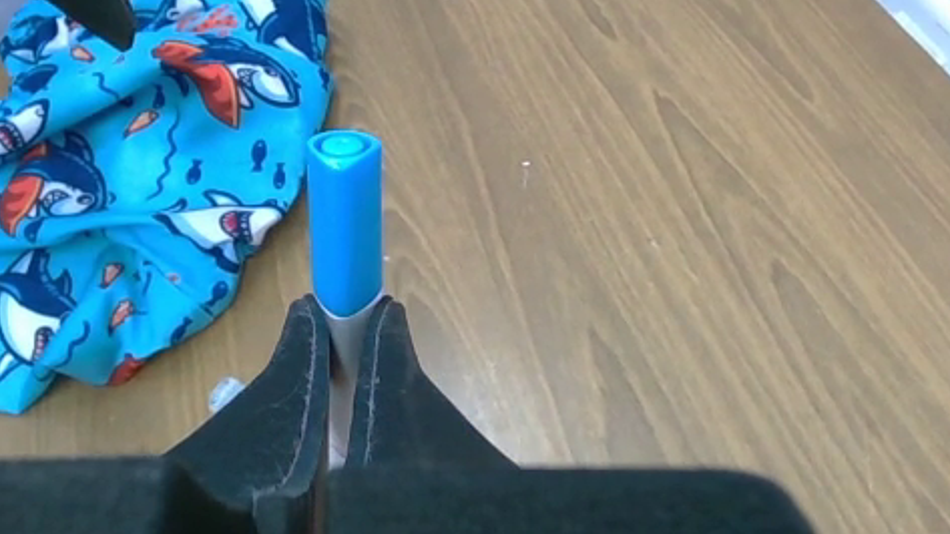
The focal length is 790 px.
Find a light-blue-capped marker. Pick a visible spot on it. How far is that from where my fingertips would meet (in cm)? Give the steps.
Where the fingertips would meet: at (354, 321), depth ≈ 14.9 cm
Light-blue-capped marker: at (344, 157), depth ≈ 12.6 cm
Forward = object depth - fingertip depth = 12.6 - 14.9 = -2.3 cm
Right of the fingertips ≈ -0.1 cm
Down from the fingertips ≈ -2.9 cm
Distance = √(forward² + right² + down²) = √((-2.3)² + (-0.1)² + (-2.9)²) = 3.7 cm
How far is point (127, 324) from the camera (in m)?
0.386
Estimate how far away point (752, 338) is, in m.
0.354
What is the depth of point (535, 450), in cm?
34.3
